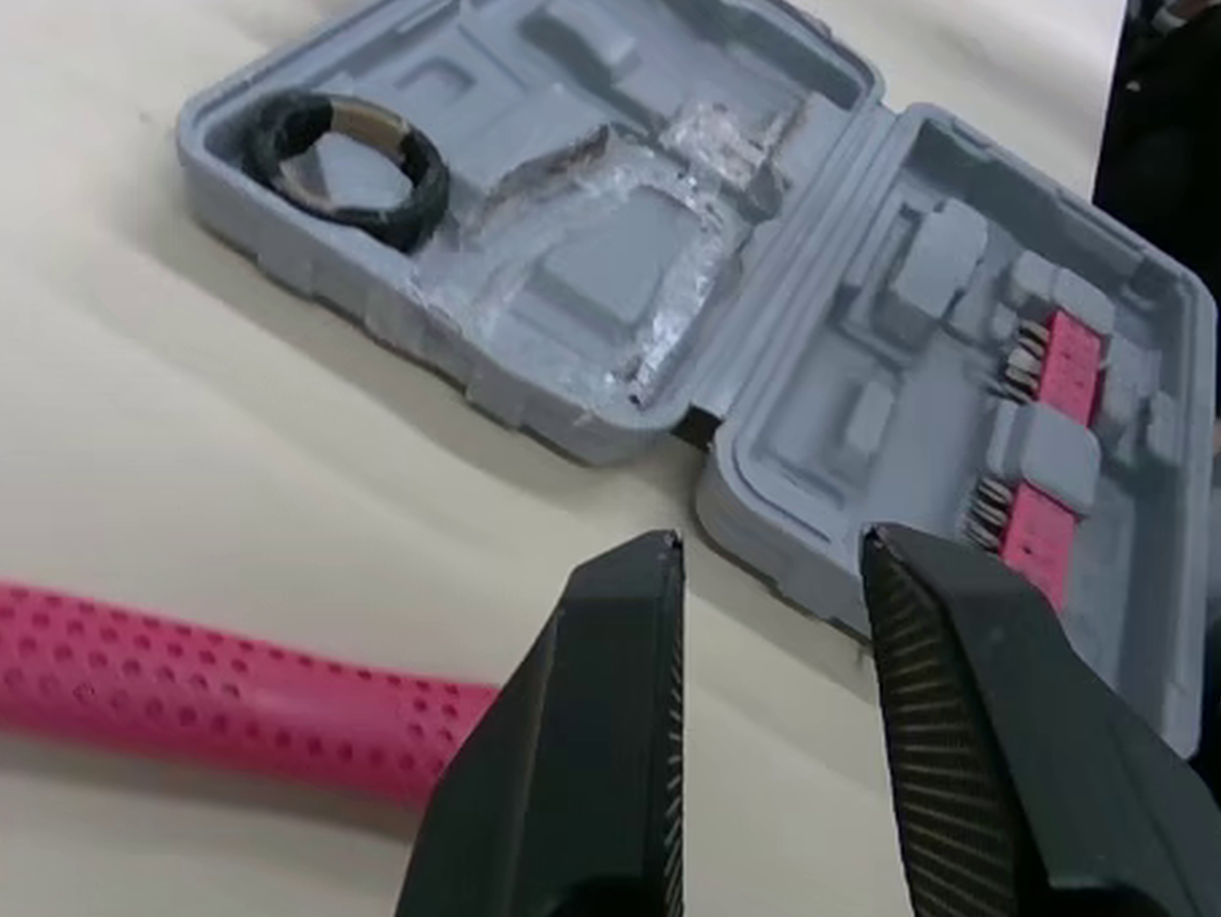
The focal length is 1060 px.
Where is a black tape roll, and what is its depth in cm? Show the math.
Location: (294, 119)
Endpoints: (250, 124), (448, 201)
Size in pixels = √((448 - 250)² + (201 - 124)²) = 212 px
Real size ≈ 4.4 cm
Depth = focal length × real size / size in pixels = 1060 × 4.4 / 212 = 22.0 cm
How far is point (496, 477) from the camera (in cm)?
21.6
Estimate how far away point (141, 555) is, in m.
0.18
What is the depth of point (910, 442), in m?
0.26
